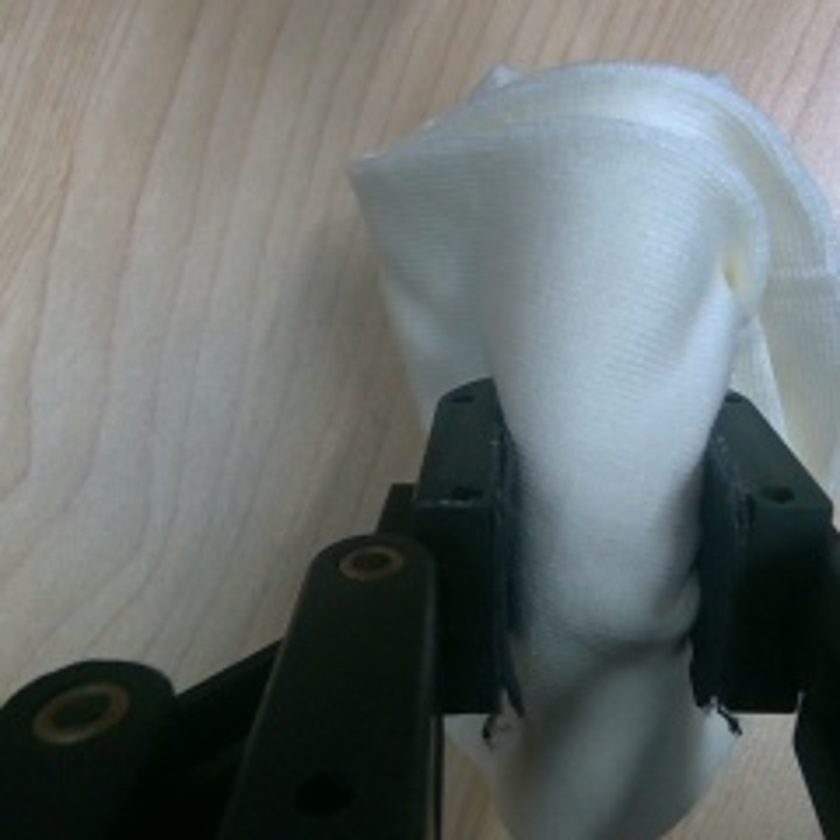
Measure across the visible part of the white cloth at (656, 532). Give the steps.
Real span ≈ 9.3 cm
Opposite edges: (572, 68), (703, 784)
Span in pixels = √((703 − 572)² + (784 − 68)²) = 728 px
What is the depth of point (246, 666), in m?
0.070
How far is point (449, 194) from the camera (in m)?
0.099
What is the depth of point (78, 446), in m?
0.141
